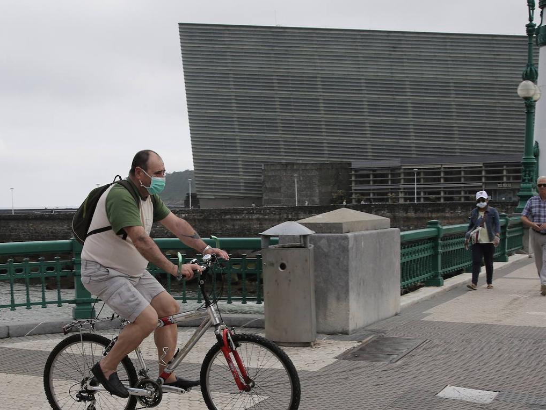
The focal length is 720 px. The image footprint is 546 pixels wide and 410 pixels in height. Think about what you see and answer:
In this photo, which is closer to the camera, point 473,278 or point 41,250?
point 41,250

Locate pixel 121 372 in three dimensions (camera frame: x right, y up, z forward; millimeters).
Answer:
(-931, -1027, 4454)

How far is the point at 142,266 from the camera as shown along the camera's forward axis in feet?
14.6

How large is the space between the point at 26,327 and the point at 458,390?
4.69m

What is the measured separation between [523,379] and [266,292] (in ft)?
8.14

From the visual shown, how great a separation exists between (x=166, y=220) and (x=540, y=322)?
5.13m

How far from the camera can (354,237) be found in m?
7.35

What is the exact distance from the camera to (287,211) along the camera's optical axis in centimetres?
6008

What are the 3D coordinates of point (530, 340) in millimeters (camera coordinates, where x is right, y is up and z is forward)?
(2525, -1328, 7009)

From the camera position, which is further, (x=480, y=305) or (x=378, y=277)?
(x=480, y=305)

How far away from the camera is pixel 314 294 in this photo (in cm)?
695

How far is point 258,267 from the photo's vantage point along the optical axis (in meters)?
8.23

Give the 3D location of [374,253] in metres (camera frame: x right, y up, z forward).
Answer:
(1.11, -0.53, 7.86)

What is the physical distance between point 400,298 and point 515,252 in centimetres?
884

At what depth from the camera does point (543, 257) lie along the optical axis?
34.1ft

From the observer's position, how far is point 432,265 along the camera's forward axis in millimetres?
11012

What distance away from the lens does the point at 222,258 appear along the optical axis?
435cm

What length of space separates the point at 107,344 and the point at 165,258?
0.75 m

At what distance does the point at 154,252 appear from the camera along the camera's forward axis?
414cm

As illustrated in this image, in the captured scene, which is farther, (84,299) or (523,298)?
(523,298)

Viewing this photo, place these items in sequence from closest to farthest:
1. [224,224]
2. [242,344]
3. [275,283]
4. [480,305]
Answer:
[242,344], [275,283], [480,305], [224,224]

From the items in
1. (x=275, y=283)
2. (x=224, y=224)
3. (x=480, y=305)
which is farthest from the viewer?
(x=224, y=224)

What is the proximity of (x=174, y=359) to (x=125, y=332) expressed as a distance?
35 centimetres
